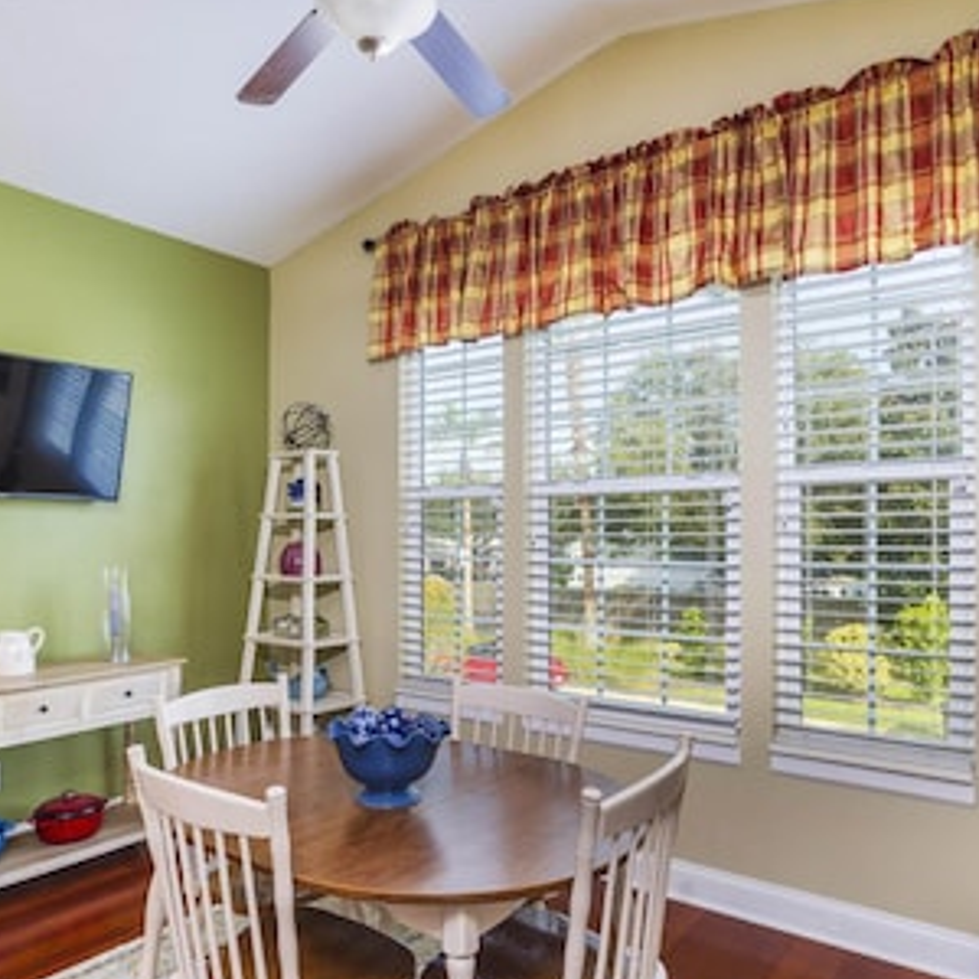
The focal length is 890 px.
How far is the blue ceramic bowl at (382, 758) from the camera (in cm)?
206.6
